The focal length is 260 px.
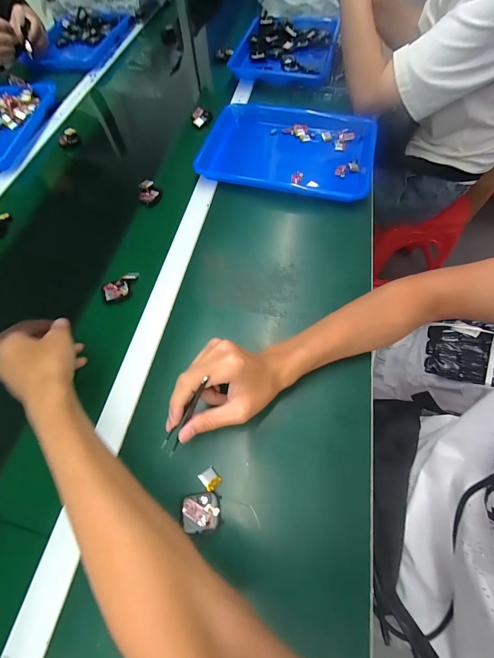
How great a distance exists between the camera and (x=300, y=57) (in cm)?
69.3

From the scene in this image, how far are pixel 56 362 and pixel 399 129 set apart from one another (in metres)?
0.84

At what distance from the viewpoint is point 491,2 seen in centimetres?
41.6

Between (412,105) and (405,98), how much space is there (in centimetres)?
2.2

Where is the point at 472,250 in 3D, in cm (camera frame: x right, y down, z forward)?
(130.8, -45.3, 153.5)

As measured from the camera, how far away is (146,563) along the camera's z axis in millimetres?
182

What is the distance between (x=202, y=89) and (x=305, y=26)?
109.4 centimetres

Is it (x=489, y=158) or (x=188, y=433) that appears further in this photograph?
(x=489, y=158)

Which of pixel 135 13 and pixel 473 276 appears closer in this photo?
pixel 473 276

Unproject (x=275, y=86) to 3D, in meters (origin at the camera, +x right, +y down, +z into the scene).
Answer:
(0.072, -0.617, 0.674)

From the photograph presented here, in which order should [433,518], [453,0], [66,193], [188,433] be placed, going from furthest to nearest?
[66,193]
[453,0]
[433,518]
[188,433]

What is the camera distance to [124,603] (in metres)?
0.17

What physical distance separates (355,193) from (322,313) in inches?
9.21

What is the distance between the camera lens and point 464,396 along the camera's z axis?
0.65 meters

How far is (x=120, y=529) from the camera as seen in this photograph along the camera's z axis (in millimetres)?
190

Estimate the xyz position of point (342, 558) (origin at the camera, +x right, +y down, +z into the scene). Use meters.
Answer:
(0.101, 0.245, 0.282)

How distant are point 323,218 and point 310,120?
0.832 ft

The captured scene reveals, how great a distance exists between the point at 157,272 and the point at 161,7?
1.18m

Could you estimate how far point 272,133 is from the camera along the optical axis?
57.7 cm

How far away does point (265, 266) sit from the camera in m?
0.44

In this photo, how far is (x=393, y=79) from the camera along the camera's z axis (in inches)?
20.99

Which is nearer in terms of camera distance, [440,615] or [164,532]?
[164,532]

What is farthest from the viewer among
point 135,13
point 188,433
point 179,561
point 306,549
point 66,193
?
point 66,193
